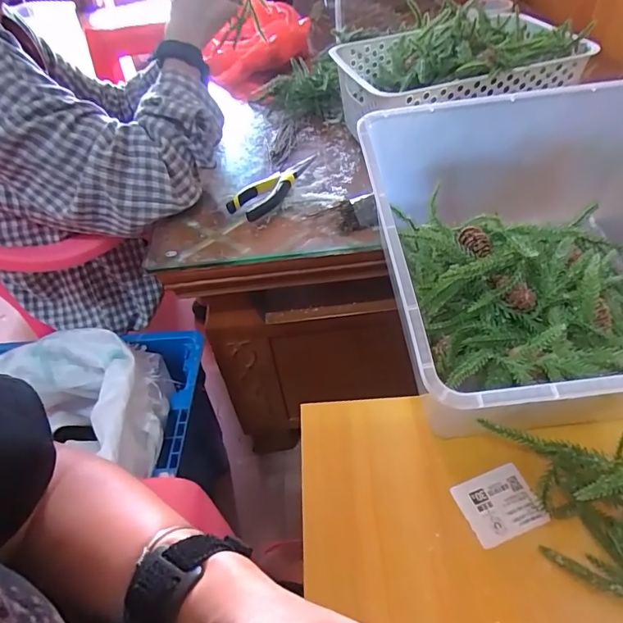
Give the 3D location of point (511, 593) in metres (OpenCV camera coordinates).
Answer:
(0.137, 0.193, 0.312)

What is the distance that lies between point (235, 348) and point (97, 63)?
1.667 metres

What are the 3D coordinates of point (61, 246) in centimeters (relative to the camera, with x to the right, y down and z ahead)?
(-37.4, -9.8, 68.4)

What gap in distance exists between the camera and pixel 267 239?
565 mm

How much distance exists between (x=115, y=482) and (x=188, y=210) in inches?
16.42

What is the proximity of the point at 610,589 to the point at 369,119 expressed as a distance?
16.20 inches

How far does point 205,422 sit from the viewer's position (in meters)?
0.838

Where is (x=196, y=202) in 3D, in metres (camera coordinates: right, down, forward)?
(-0.158, -0.150, 0.628)

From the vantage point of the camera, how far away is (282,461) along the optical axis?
97.4cm

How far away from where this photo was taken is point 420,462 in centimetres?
38.1

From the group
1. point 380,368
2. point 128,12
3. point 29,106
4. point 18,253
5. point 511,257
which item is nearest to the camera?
point 511,257

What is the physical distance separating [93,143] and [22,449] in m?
0.414

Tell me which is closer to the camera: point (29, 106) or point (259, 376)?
point (29, 106)

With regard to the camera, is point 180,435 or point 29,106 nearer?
point 29,106

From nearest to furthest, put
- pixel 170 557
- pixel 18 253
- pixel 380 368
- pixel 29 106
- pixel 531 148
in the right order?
pixel 170 557
pixel 531 148
pixel 29 106
pixel 18 253
pixel 380 368

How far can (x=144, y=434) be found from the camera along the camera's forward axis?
610 millimetres

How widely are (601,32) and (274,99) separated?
0.722m

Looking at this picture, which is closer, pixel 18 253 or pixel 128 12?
pixel 18 253

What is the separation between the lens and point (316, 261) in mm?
550

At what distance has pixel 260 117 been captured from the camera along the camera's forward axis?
82.5 cm

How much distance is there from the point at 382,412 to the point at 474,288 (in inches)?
5.37

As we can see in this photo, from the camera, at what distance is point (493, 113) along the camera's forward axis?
43.8 centimetres

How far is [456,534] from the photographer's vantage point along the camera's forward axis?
1.123 ft
